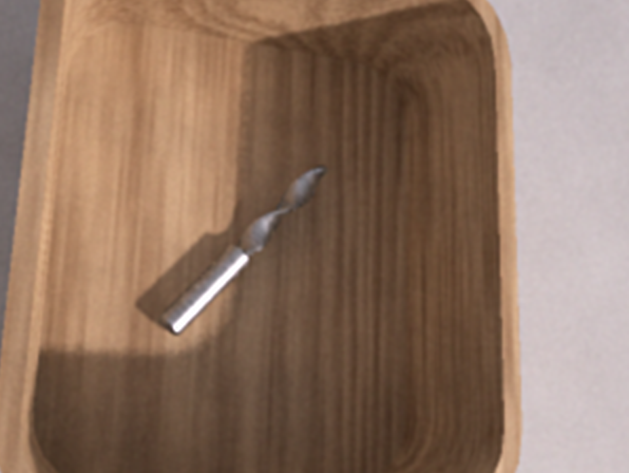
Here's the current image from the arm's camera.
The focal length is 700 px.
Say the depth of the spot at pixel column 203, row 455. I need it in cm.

24.2

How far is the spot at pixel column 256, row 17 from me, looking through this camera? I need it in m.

0.261

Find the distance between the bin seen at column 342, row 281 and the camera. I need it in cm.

27.3

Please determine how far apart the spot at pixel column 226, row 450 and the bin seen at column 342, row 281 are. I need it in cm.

7.7

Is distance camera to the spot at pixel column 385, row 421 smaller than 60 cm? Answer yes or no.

Yes

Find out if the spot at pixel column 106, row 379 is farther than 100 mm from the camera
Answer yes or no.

Yes

